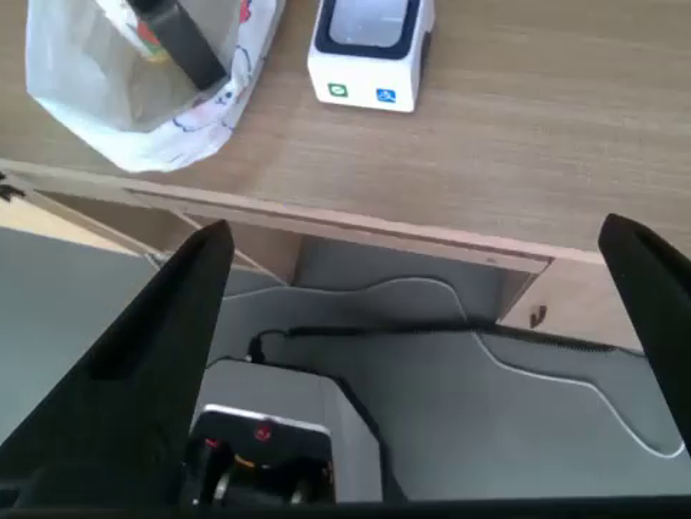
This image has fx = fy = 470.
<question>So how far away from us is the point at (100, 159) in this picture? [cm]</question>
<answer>47.8</answer>
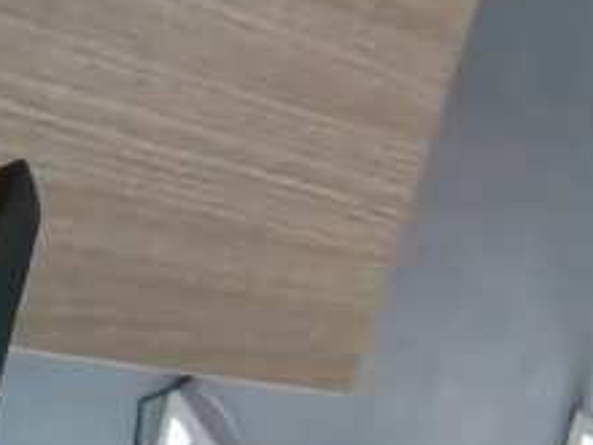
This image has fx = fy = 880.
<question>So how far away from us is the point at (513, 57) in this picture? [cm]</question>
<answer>117.5</answer>
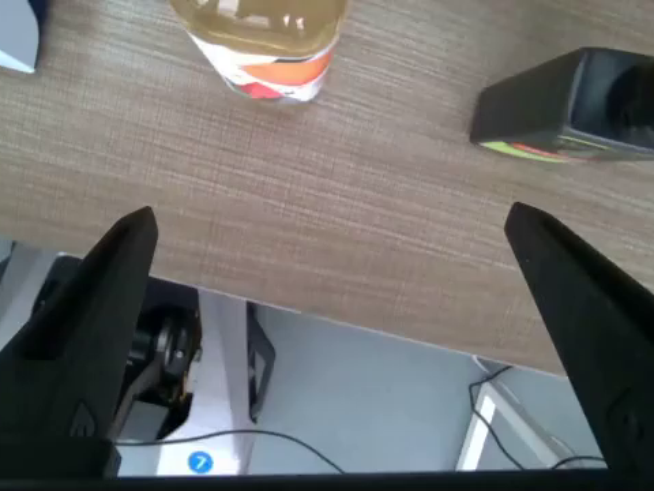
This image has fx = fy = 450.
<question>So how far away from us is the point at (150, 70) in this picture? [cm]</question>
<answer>25.8</answer>
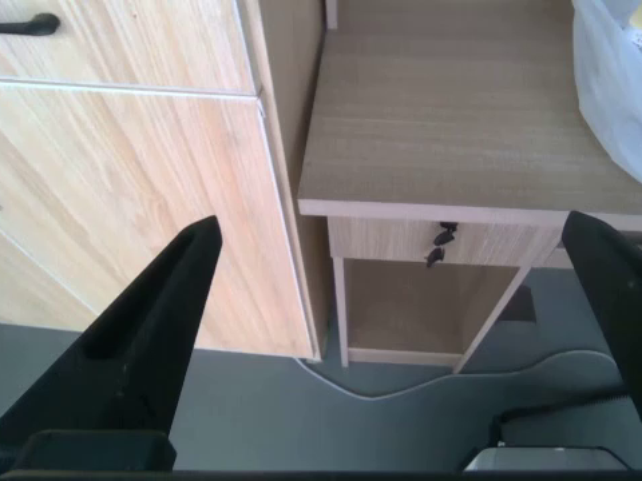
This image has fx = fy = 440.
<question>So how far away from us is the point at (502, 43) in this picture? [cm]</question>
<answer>63.1</answer>
